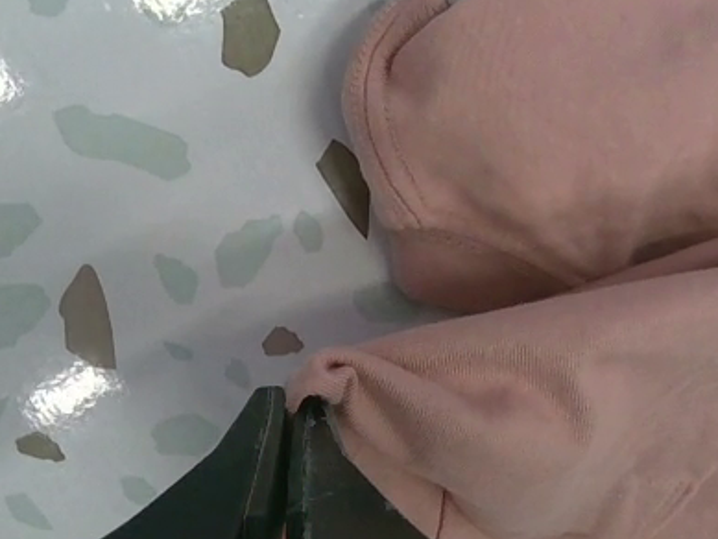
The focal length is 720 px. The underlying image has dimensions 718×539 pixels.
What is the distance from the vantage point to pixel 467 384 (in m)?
0.17

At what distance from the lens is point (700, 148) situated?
188 mm

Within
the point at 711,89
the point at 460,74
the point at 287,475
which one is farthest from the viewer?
the point at 711,89

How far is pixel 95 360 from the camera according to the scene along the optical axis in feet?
0.58

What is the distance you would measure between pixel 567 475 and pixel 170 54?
0.474 feet

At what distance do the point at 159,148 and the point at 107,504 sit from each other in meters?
0.10

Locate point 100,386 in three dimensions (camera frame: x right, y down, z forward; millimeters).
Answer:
(-66, 30, 180)

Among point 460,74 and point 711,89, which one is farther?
point 711,89

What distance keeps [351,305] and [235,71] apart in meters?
0.07

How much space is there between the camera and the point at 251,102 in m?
0.17

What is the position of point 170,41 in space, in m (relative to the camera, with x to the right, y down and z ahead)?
(-0.043, -0.052, 0.164)

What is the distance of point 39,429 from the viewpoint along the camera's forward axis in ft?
0.58

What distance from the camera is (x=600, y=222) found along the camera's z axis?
18.9 cm

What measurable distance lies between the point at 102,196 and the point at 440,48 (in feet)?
0.28

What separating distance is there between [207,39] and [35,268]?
0.07m

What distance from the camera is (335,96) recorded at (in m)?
0.18

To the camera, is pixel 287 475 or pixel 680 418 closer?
pixel 287 475

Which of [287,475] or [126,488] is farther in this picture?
[126,488]

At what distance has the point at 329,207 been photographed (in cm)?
18.8

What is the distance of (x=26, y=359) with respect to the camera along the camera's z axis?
0.567ft

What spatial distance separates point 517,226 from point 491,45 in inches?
1.78

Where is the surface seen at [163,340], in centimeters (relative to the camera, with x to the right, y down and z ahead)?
(-5.0, 1.8, 18.3)

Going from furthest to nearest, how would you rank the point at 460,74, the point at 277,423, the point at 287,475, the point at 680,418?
the point at 680,418
the point at 460,74
the point at 277,423
the point at 287,475
